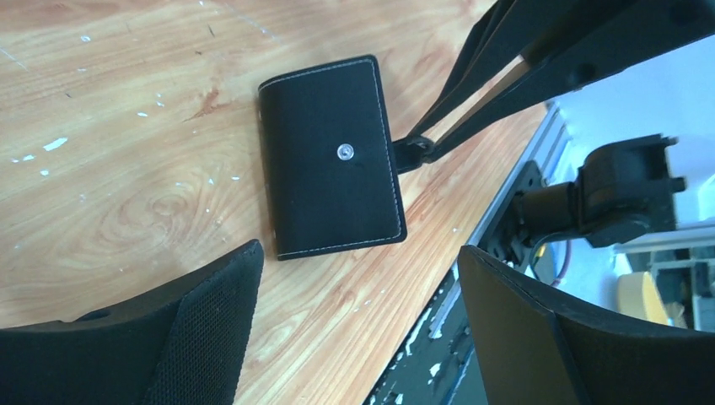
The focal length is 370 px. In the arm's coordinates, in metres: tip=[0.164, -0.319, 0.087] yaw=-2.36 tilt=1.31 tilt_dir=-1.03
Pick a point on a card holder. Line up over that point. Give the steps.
Card holder: at (329, 153)
Where the gripper would land: (270, 274)
Error right in the image ≈ 0.004 m
Error up in the image ≈ 0.059 m
Image right, in the arm's axes = (cos(yaw), sin(yaw)) = (cos(-2.36), sin(-2.36)) = (-0.710, -0.704)
Image up, in the arm's axes = (-sin(yaw), cos(yaw)) = (0.704, -0.710)
Move = error right × image right + error up × image up = 0.004 × (-0.710, -0.704) + 0.059 × (0.704, -0.710) = (0.039, -0.045) m
New position = tip + move = (0.164, -0.319) + (0.039, -0.045) = (0.203, -0.364) m
Length of the move = √(0.039² + (-0.045)²) = 0.060 m
Already lined up (within 0.02 m)? 0.060 ≥ 0.02, so no
